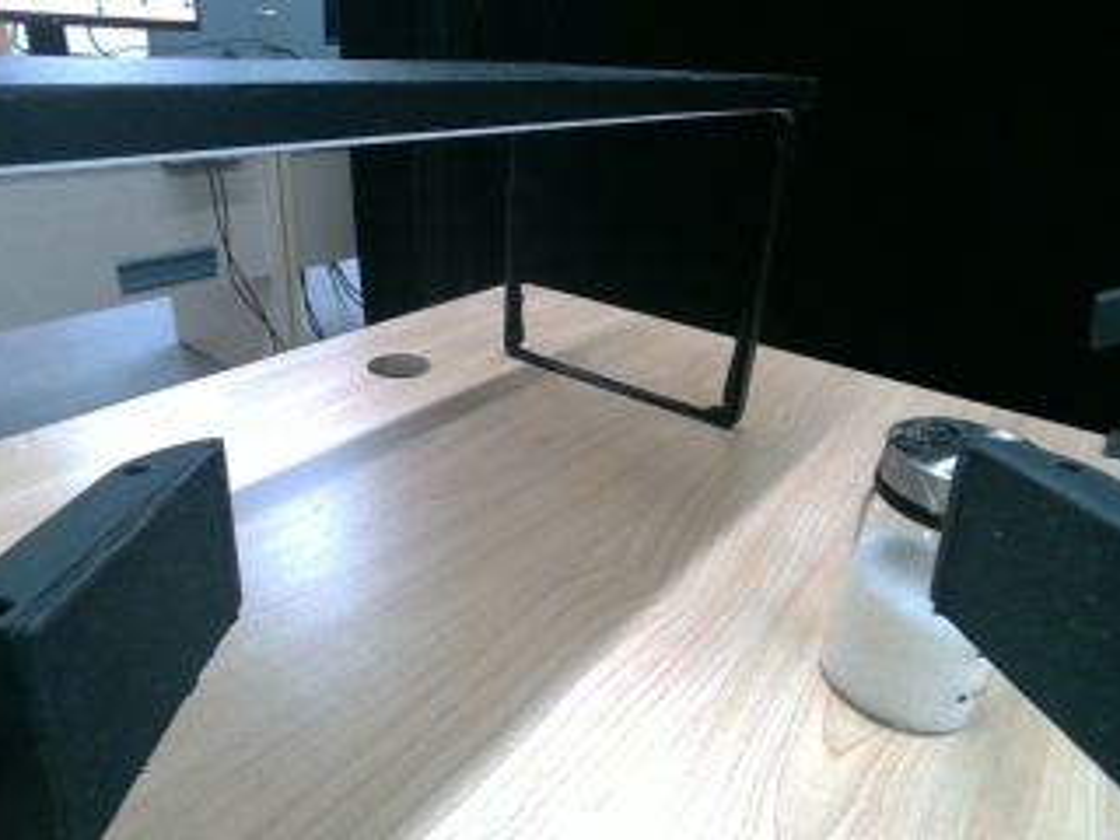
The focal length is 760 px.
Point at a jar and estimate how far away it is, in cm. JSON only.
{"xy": [904, 670], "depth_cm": 29.5}
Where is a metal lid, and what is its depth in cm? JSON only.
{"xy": [925, 439], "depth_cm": 28.6}
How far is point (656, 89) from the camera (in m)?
0.327
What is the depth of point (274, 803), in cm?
26.7
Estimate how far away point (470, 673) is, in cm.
32.7
